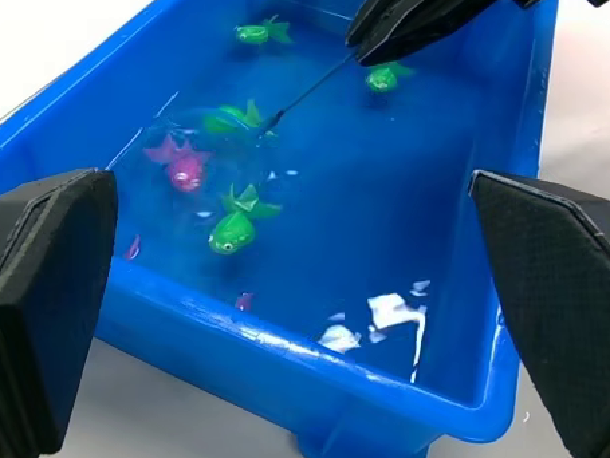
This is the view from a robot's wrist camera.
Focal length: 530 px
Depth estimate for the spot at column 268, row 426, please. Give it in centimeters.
21.4 centimeters

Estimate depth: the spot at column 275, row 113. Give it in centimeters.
30.9 centimeters

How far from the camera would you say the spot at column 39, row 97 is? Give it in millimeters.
200 millimeters

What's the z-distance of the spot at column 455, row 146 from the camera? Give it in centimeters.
30.7 centimeters

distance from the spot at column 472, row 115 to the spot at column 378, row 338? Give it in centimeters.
16.6 centimeters

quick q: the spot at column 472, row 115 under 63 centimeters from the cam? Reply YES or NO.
YES

